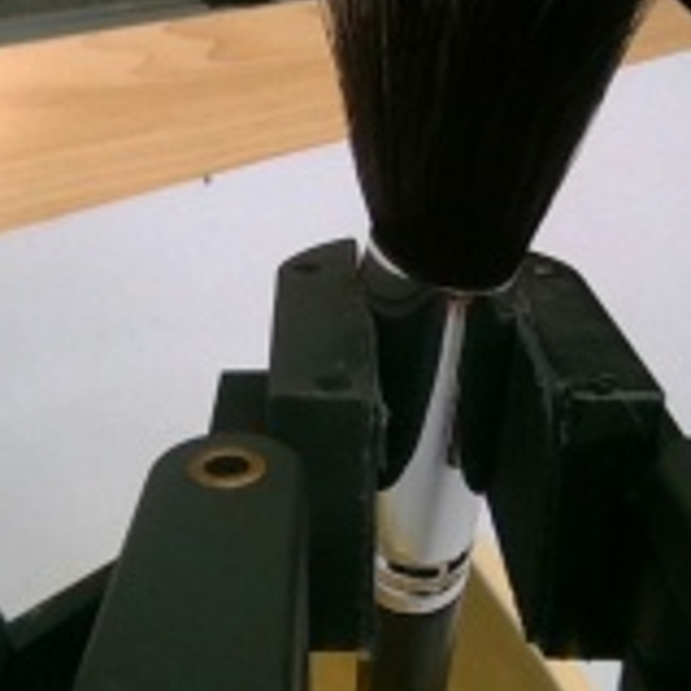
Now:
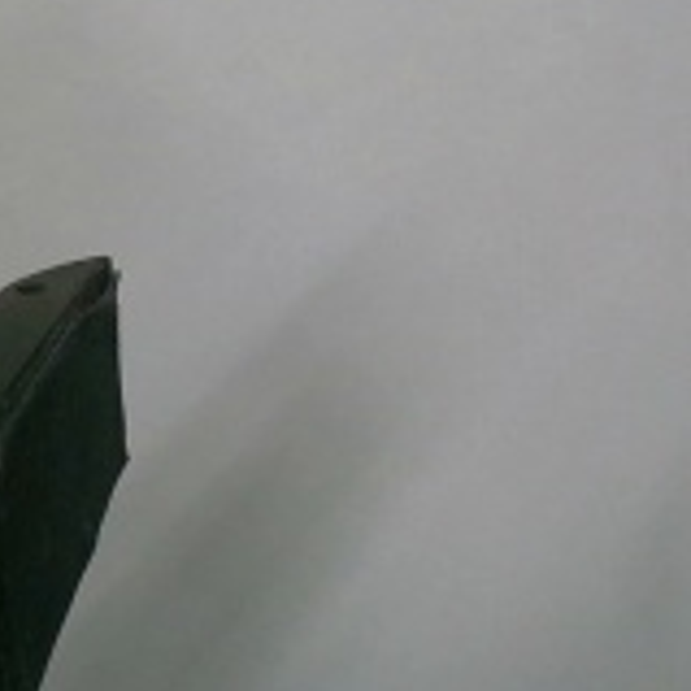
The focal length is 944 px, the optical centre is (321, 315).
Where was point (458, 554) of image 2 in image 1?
out of view
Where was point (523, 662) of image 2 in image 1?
out of view
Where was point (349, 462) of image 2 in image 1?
out of view
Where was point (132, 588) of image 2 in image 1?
out of view
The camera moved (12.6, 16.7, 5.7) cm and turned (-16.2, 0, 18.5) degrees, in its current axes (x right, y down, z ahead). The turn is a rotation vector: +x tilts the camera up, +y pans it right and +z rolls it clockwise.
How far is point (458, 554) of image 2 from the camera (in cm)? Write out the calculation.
Match in image 1: out of view, so can't triangulate
Estimated depth ≈ 15.3 cm
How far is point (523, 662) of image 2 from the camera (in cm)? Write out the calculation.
Match in image 1: out of view, so can't triangulate
Estimated depth ≈ 14.8 cm
